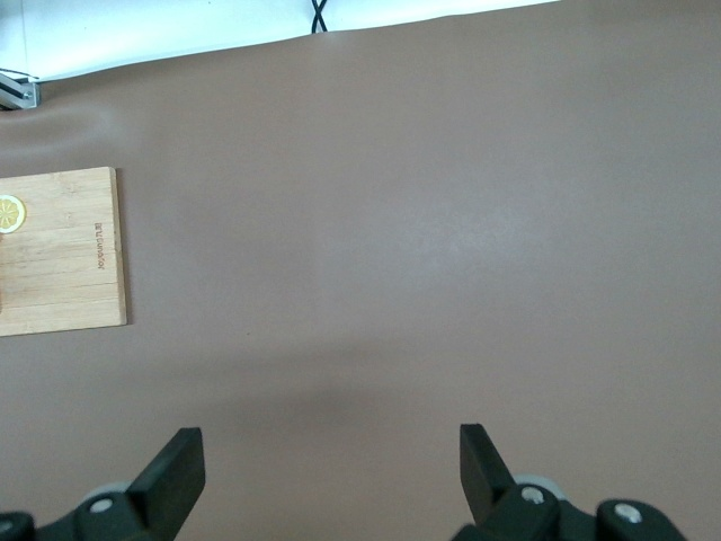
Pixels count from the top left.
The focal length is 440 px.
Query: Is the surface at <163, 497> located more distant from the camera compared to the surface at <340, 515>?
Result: No.
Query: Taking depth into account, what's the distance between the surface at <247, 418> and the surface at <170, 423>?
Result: 11.8 cm.
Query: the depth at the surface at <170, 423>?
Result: 64.6 cm.
